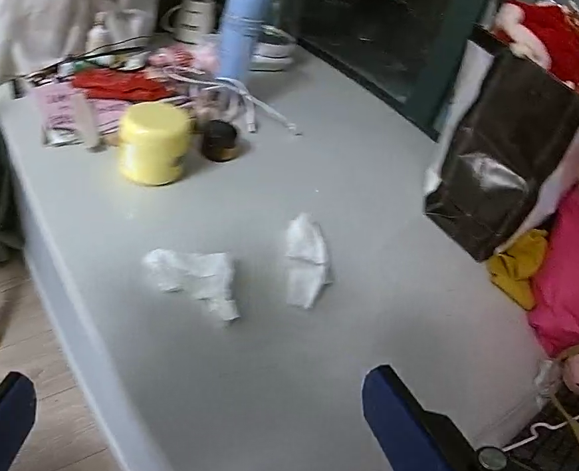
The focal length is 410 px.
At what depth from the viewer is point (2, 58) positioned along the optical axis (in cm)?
50.5

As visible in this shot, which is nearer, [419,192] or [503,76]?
[503,76]

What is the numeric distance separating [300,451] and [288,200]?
1.029ft

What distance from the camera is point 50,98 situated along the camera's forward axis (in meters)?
0.524

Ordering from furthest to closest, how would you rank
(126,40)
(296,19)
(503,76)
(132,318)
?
1. (296,19)
2. (126,40)
3. (503,76)
4. (132,318)

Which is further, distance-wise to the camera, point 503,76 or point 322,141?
point 322,141

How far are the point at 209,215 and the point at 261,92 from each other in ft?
1.271

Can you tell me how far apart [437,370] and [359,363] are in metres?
0.103

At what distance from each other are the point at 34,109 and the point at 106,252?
0.316 metres

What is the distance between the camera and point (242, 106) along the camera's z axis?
0.676 meters

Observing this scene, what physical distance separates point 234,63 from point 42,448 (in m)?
0.846

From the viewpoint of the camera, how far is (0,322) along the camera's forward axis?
31.69 inches

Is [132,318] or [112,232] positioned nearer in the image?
[132,318]

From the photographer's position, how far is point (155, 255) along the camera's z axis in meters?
0.359

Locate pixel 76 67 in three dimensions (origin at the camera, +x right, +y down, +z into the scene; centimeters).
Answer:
(-34.7, -29.8, 58.4)

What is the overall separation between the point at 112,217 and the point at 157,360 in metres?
0.174

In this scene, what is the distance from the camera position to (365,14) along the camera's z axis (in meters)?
0.900

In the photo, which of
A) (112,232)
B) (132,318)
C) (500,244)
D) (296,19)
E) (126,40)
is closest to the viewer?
(132,318)

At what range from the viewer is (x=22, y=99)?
1.676 feet

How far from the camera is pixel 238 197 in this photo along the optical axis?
494mm

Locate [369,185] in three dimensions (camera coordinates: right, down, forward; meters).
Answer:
(0.127, -0.077, 0.626)

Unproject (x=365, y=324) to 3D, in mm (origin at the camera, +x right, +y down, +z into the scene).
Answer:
(83, 92, 422)

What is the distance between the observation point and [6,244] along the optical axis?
88.0 cm
